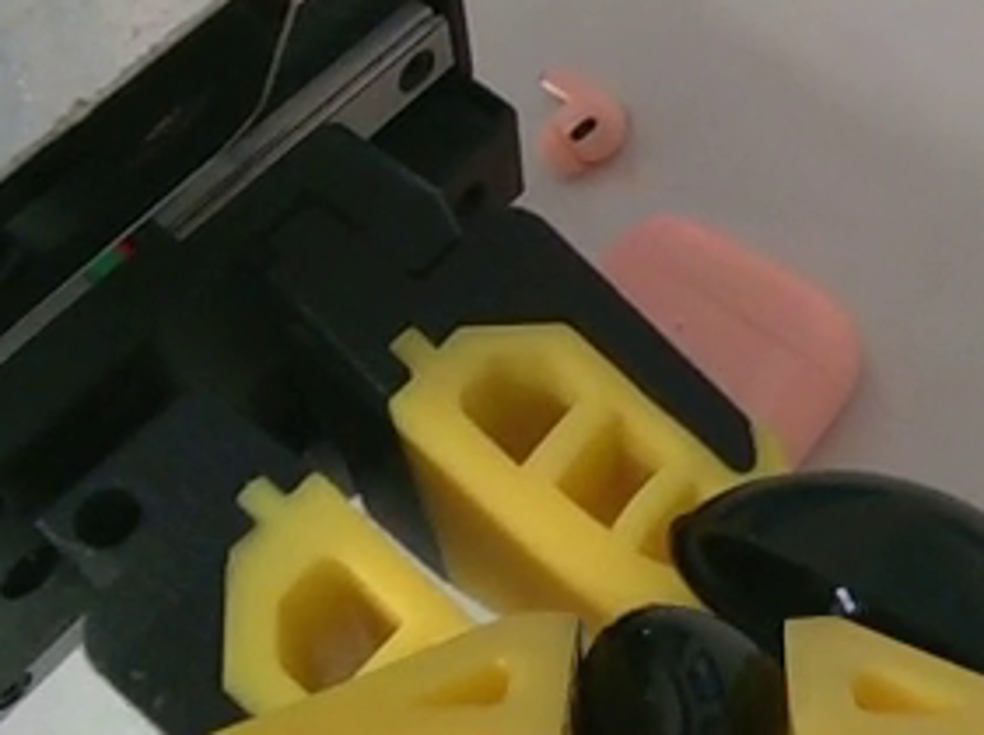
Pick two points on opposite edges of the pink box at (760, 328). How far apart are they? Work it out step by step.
Physical size: about 5.3 cm
Edges: (657, 222), (843, 412)
Apparent size = sqrt((843 - 657)^2 + (412 - 222)^2) = 266 px
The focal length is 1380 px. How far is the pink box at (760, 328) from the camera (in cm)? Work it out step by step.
Distance = focal length * physical size / apparent size = 1380 * 5.3 / 266 = 27.5 cm
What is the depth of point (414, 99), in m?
0.16
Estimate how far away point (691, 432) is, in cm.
13.7
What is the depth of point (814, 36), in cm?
31.4
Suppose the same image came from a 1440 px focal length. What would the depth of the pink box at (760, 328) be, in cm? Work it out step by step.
Distance = focal length * physical size / apparent size = 1440 * 5.3 / 266 = 28.7 cm
